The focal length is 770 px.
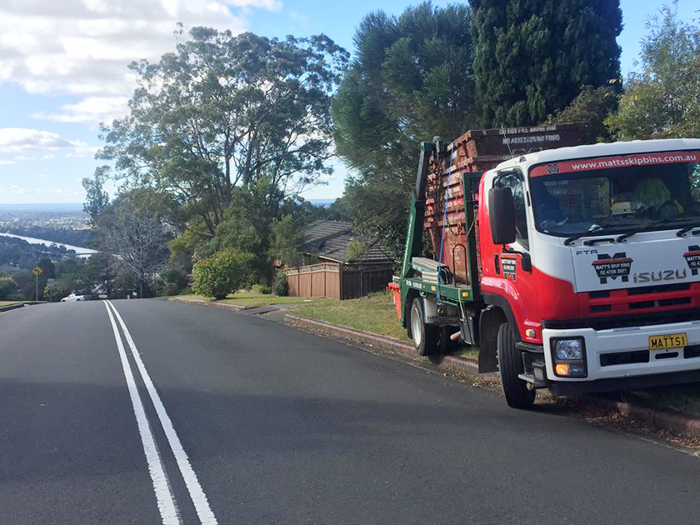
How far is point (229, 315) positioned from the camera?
24711mm

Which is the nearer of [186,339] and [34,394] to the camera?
[34,394]

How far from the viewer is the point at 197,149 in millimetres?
49928

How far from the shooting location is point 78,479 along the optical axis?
6144 mm

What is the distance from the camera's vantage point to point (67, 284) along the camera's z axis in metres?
70.1

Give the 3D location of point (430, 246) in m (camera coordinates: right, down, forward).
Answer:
(1.40, -0.28, 13.47)

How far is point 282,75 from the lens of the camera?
1969 inches

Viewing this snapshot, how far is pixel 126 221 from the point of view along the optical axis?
62.3 m

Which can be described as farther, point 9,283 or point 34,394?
point 9,283

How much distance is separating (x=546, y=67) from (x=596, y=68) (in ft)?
3.49

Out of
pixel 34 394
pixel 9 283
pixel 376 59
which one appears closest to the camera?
pixel 34 394

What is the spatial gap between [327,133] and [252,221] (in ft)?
35.9

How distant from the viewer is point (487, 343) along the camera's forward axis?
914 cm

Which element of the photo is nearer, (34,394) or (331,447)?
(331,447)

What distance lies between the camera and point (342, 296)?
30.2 m

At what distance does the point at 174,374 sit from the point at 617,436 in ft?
21.9

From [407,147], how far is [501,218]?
11.8m

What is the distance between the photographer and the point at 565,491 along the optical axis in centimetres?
558

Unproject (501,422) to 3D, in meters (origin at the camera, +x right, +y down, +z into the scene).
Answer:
(1.54, 1.63, 7.87)

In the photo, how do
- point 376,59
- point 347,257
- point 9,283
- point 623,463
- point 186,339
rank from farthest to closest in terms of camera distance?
1. point 9,283
2. point 347,257
3. point 376,59
4. point 186,339
5. point 623,463

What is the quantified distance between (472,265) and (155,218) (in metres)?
50.7

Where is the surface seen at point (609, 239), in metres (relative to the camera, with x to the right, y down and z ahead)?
(2.44, -0.22, 7.22)

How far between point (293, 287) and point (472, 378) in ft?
90.2
